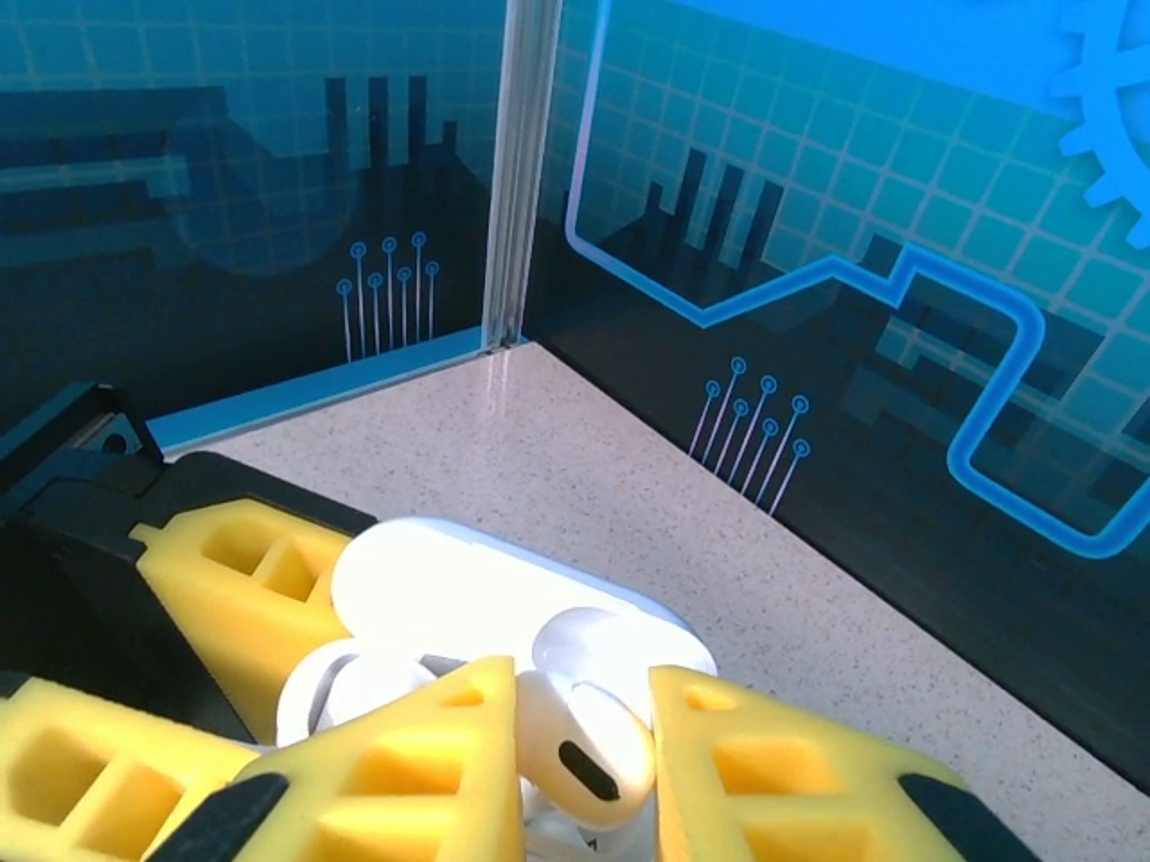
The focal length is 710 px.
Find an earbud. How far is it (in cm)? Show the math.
Pixel: (584, 749)
Edges: (584, 683), (584, 826)
Span in pixels = 826 - 683 = 143 px
Real span ≈ 1.7 cm
Distance from the camera = focal length * real span / span in pixels = 710 * 1.7 / 143 = 8.4 cm
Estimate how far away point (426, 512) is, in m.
0.64
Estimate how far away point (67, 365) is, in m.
0.62
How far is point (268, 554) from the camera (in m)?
0.12
